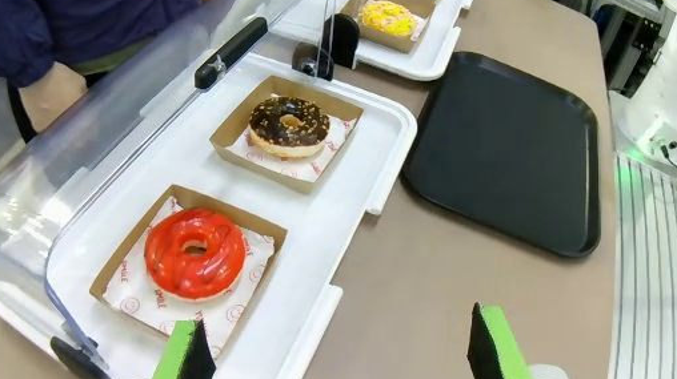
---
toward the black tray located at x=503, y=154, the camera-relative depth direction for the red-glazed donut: farther
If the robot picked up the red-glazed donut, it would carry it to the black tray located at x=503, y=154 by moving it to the right in the frame.
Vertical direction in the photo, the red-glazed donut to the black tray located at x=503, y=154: up.
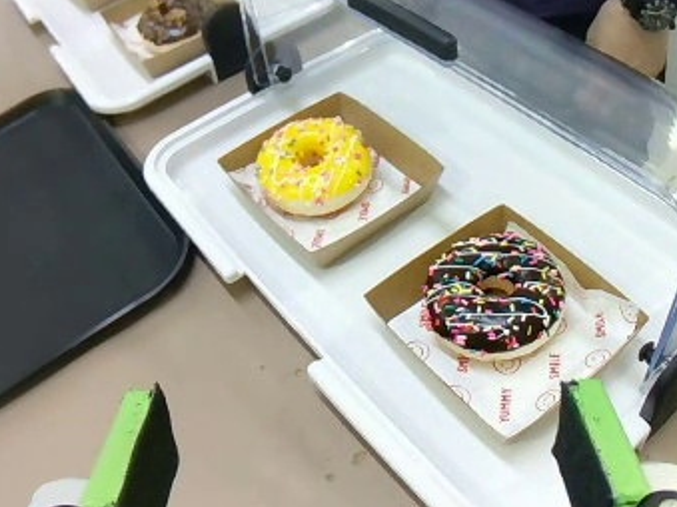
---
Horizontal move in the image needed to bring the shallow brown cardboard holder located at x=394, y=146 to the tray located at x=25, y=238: left.
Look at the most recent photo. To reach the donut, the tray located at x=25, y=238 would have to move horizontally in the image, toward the right.
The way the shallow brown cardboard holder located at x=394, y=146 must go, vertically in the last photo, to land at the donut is down.
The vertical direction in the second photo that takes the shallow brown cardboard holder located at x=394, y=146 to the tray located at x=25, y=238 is down.
